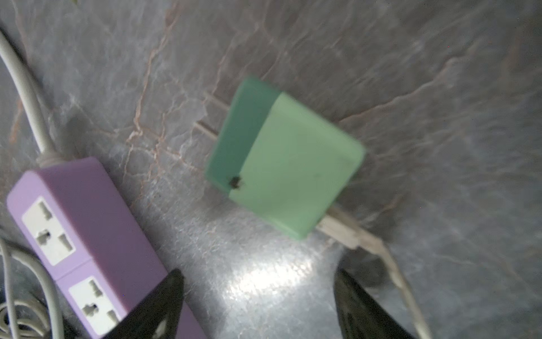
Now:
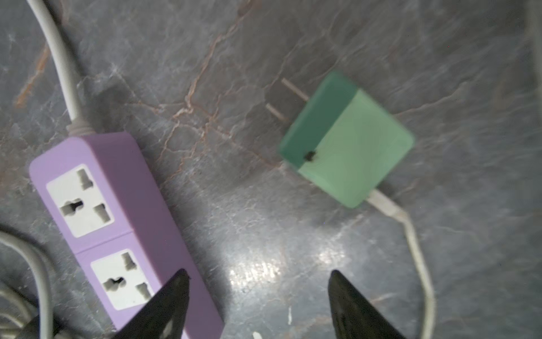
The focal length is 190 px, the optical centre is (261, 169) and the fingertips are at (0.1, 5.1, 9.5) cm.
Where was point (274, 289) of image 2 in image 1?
[248, 317]
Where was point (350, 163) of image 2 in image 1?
[281, 189]
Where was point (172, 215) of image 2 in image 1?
[146, 237]
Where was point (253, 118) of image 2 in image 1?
[198, 135]
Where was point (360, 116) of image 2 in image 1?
[284, 129]
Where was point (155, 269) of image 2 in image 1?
[118, 296]
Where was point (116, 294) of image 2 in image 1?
[94, 319]
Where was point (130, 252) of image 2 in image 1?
[95, 279]
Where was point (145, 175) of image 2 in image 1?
[113, 199]
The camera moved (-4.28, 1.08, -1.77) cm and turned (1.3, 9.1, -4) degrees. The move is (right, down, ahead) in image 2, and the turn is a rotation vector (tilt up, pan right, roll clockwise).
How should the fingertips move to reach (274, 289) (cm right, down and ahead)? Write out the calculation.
In image 1: (248, 317)
Lens distortion: small
Without the rotation = (248, 317) rotated by (-1.3, -9.1, 4) degrees = (205, 326)
Disparity in x = 205 - 274 = -69 px
Pixels from centre = 205 - 261 = -56 px
Depth = (focal length * move right - pixels from centre * move ahead) / disparity = (190 * (-4.28) - (-56) * (-1.77)) / (-69) = (-813.2 - 99.12) / (-69) = -912.32 / (-69) = 13.2 cm
Right of the camera ≈ 0.9 cm
Down from the camera ≈ 7.7 cm
Offset = (right, down, depth) - fingertips = (0.9, 7.7, 13.2) - (0.1, 5.1, 9.5) = (0.8, 2.6, 3.7) cm
Is that point where the fingertips would close? no
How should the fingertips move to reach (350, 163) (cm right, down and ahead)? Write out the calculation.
In image 1: (281, 189)
Lens distortion: small
Without the rotation = (281, 189) rotated by (-1.3, -9.1, 4) degrees = (249, 194)
Disparity in x = 249 - 350 = -101 px
Pixels from centre = 249 - 261 = -12 px
Depth = (focal length * move right - pixels from centre * move ahead) / disparity = (190 * (-4.28) - (-12) * (-1.77)) / (-101) = (-813.2 - 21.24) / (-101) = -834.44 / (-101) = 8.3 cm
Right of the camera = (x - centre x) * depth / focal length = (350 - 261) * 8.3 / 190 = 3.9 cm
Down from the camera = (y - centre y) * depth / focal length = (163 - 169) * 8.3 / 190 = -0.3 cm
Offset = (right, down, depth) - fingertips = (3.9, -0.3, 8.3) - (0.1, 5.1, 9.5) = (3.8, -5.4, -1.2) cm
Is that point where the fingertips would close? no
